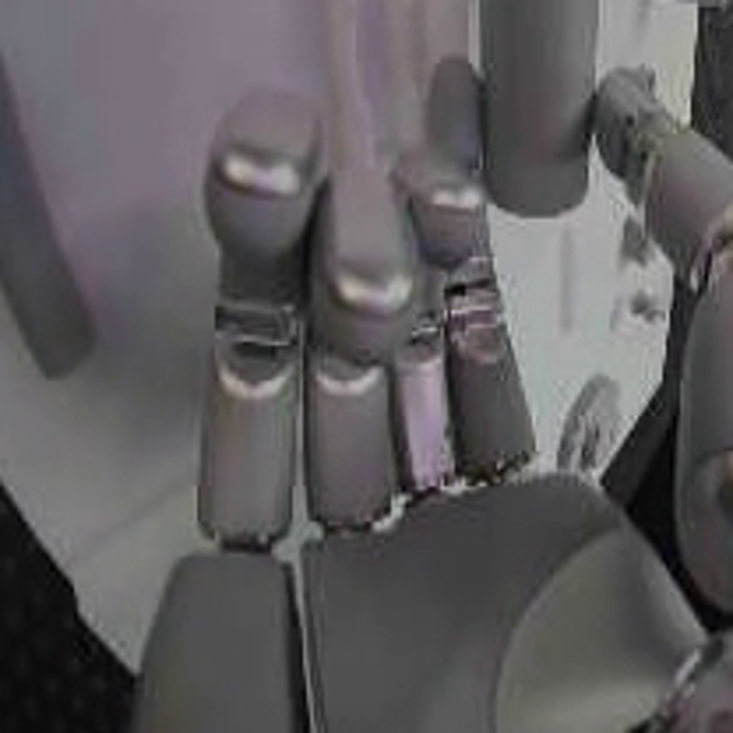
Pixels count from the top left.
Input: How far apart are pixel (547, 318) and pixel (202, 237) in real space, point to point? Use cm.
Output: 16 centimetres.
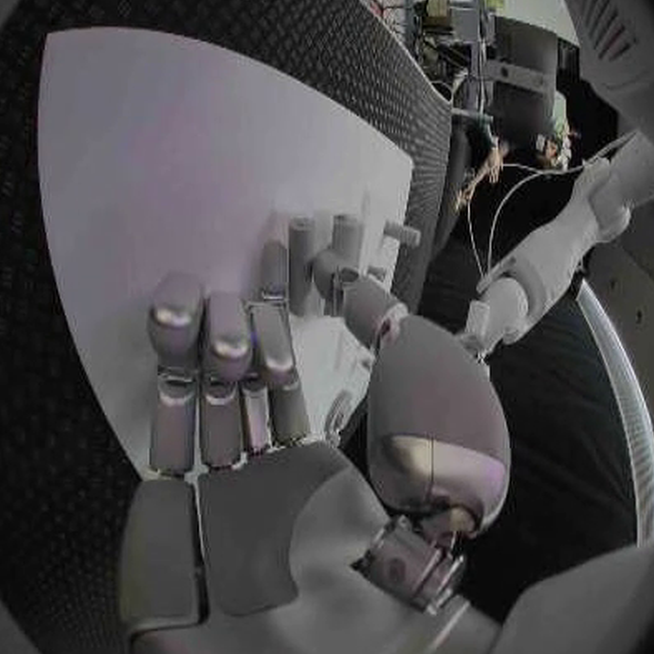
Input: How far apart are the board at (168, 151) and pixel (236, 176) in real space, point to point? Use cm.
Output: 4 centimetres.
